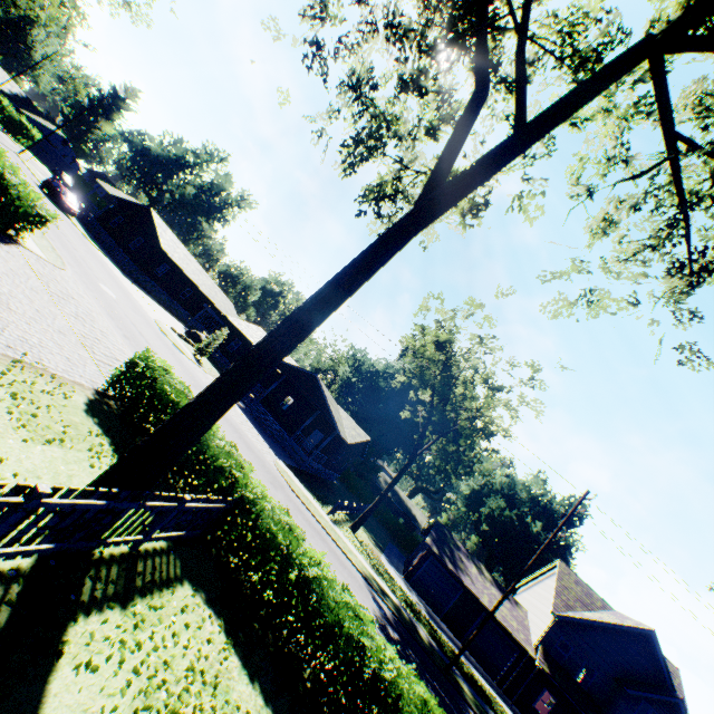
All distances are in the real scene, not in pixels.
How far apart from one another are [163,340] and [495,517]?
188ft

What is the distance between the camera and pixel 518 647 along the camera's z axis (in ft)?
91.4

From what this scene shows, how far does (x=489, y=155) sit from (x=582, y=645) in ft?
119

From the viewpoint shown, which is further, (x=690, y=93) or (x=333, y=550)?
(x=333, y=550)

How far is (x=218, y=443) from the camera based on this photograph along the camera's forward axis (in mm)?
9906

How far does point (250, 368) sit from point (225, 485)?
4396 millimetres

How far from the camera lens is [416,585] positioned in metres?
30.4

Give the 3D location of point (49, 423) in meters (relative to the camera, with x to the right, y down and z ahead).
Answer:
(-6.51, 1.41, 7.56)

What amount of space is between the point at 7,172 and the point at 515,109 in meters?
21.1

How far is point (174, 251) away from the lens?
4216 centimetres

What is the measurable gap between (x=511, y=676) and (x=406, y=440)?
34.0 metres

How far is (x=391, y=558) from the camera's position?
33594mm

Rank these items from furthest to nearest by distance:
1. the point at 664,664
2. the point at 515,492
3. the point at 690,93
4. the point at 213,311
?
the point at 515,492 → the point at 213,311 → the point at 664,664 → the point at 690,93

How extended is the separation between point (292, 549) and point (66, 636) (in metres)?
4.51

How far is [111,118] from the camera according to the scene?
7619 cm

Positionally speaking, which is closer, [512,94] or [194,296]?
[512,94]

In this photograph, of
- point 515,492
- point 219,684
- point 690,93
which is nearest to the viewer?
point 219,684

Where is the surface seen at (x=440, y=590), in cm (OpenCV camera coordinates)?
(698, 1964, 3000)

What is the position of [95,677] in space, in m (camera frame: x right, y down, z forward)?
(-3.24, 3.97, 4.42)

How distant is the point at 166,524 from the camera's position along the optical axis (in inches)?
281

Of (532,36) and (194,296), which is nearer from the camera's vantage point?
(532,36)

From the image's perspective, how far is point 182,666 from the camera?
219 inches

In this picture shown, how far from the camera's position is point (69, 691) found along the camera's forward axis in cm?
408
